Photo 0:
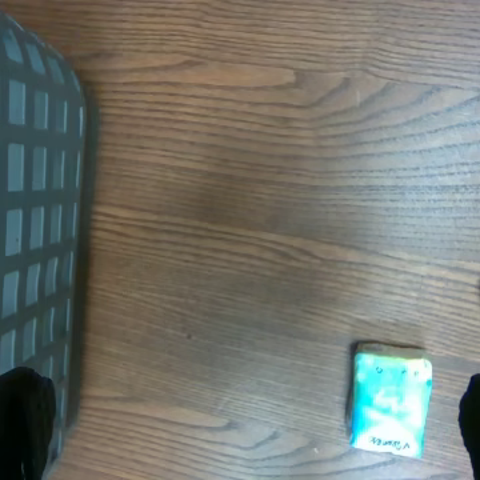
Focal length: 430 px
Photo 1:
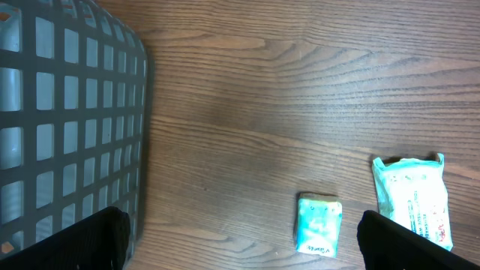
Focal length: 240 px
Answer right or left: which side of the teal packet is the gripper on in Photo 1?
left
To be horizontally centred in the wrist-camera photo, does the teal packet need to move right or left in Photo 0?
left
